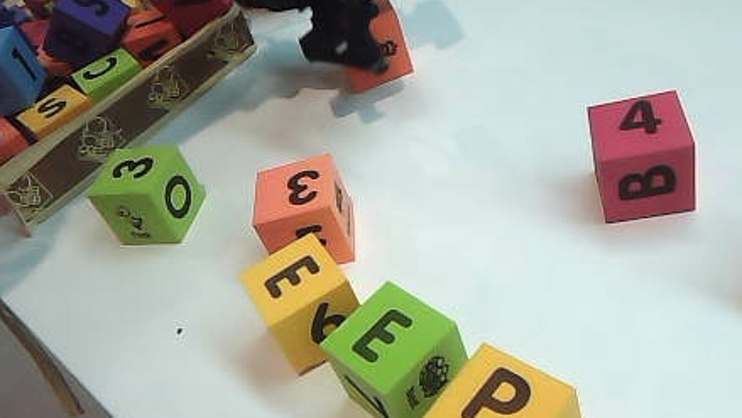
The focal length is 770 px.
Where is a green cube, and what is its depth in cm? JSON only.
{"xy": [396, 351], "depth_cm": 37.2}
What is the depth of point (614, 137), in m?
0.435
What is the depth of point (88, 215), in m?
0.609
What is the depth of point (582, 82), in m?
0.560
